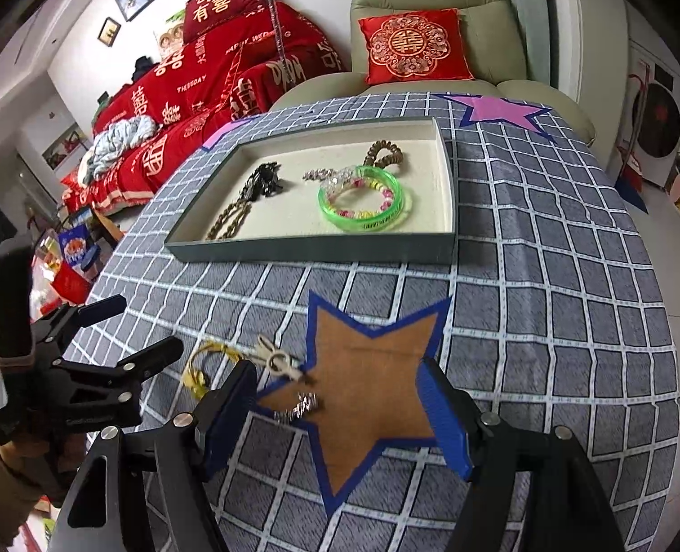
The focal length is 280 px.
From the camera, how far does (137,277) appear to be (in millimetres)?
301

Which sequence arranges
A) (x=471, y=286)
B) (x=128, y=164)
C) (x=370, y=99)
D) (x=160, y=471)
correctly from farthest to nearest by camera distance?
(x=128, y=164), (x=370, y=99), (x=471, y=286), (x=160, y=471)

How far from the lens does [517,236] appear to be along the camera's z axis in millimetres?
199

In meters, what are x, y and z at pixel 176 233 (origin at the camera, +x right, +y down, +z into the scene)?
(-0.187, -0.051, 0.275)

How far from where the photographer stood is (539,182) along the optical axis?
232mm

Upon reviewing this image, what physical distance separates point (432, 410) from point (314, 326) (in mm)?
120

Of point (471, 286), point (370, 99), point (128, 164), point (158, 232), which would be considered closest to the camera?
point (471, 286)

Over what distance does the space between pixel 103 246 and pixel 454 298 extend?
935 mm

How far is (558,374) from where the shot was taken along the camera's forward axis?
0.130 m

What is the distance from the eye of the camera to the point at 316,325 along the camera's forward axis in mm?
198

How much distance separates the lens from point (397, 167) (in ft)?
0.937

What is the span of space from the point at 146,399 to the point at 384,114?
494 mm

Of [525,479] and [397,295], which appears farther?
[397,295]

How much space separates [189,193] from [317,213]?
0.263m

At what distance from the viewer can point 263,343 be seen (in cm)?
19.9

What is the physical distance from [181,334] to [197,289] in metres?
0.050

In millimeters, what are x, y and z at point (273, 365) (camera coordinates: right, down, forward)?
(-48, 64, 186)

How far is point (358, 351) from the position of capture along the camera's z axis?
178mm

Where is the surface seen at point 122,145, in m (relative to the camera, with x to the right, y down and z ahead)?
(-1.604, -1.013, 1.415)

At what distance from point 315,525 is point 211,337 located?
16.8 centimetres

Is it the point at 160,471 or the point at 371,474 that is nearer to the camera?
the point at 160,471

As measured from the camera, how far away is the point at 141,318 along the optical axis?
0.831ft

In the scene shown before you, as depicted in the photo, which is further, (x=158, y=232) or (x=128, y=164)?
(x=128, y=164)
